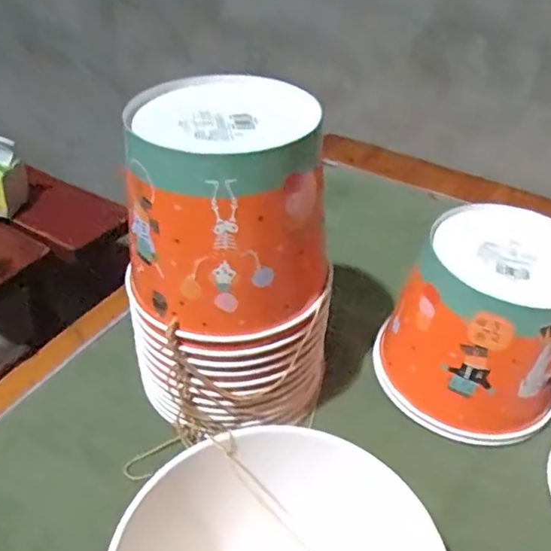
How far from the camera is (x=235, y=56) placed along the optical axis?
37.35 inches

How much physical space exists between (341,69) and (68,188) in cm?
63.4

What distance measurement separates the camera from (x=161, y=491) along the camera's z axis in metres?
0.30

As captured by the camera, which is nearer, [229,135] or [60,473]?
[229,135]

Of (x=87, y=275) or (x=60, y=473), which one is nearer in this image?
(x=60, y=473)

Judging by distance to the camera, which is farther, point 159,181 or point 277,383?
point 277,383

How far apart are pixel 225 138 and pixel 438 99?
1.702 feet

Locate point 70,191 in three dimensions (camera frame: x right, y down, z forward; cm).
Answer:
(-43.0, -17.5, 120.5)

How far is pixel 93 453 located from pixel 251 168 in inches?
12.75

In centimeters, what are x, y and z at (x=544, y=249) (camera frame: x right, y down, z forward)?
(22.0, -2.1, 47.8)

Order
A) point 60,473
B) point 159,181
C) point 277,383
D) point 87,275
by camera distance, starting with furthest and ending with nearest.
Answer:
point 87,275
point 60,473
point 277,383
point 159,181

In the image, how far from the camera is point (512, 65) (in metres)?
0.75

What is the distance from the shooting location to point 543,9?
0.71 m

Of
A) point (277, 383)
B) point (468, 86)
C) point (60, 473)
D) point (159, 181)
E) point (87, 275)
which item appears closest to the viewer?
point (159, 181)

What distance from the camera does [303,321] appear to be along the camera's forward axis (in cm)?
42.6

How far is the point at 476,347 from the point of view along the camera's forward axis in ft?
1.43

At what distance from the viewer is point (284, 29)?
90.8 centimetres

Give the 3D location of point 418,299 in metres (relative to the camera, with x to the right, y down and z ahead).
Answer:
(0.117, 0.020, 0.475)

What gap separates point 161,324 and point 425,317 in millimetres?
208

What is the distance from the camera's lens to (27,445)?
492mm

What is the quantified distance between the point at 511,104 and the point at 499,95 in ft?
0.07

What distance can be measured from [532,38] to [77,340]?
2.122 ft

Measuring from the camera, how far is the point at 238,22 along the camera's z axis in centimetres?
92.7
